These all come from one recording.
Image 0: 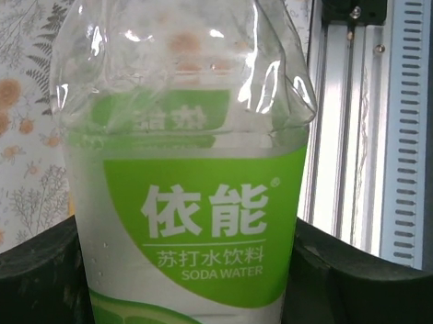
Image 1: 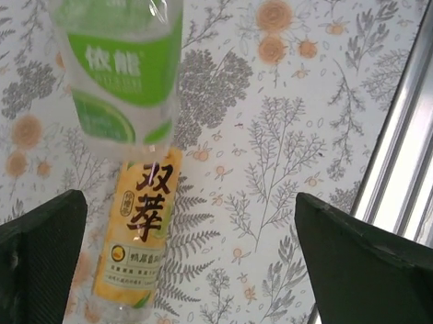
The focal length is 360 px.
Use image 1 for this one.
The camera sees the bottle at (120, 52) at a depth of 16 centimetres.
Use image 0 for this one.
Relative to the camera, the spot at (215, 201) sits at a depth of 7 centimetres.
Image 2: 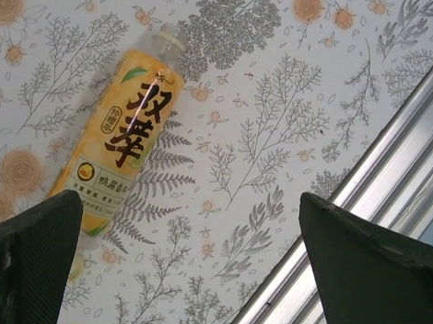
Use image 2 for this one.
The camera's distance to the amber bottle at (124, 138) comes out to 29 centimetres.
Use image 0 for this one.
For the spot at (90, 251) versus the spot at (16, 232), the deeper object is the spot at (16, 232).
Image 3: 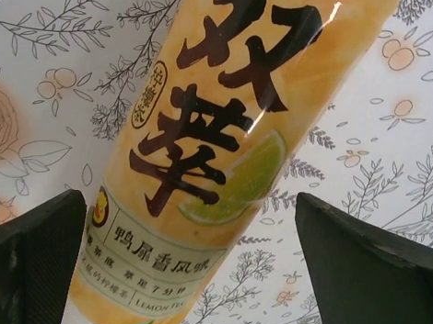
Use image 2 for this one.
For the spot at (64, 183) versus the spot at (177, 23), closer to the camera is the spot at (64, 183).
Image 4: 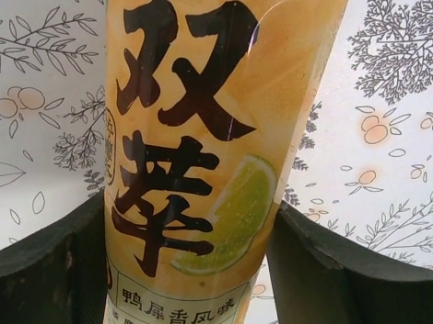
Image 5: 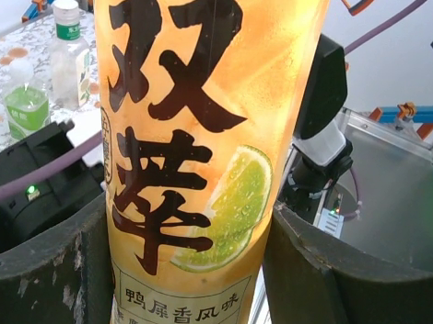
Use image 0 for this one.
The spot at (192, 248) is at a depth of 8 centimetres.
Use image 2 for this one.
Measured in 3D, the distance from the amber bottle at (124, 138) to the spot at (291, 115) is 17 centimetres.
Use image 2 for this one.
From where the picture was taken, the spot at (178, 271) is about 35 centimetres away.
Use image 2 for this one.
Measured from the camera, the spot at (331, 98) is 37 centimetres away.
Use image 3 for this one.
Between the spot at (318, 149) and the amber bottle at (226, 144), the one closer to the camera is the amber bottle at (226, 144).
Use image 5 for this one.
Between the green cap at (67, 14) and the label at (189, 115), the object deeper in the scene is the green cap.
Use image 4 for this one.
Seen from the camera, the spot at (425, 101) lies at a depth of 17 centimetres.
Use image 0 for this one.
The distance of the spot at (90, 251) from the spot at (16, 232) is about 39 centimetres.
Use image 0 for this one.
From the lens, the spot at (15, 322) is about 6 centimetres away.
